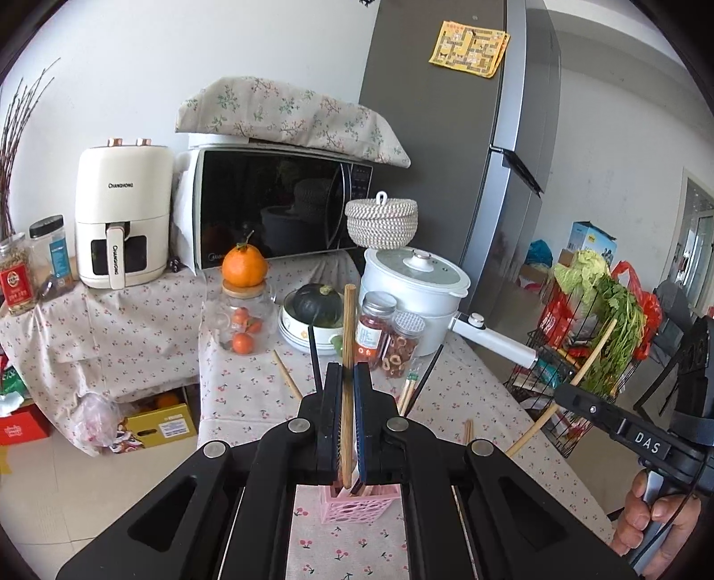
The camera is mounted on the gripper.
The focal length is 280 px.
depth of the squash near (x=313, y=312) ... 52.0 centimetres
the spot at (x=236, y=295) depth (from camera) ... 45.2 centimetres
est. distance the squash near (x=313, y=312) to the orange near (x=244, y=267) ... 15.8 centimetres
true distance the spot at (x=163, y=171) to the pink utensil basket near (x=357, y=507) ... 65.0 centimetres
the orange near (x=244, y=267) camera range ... 43.9 centimetres
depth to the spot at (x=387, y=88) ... 76.7 centimetres
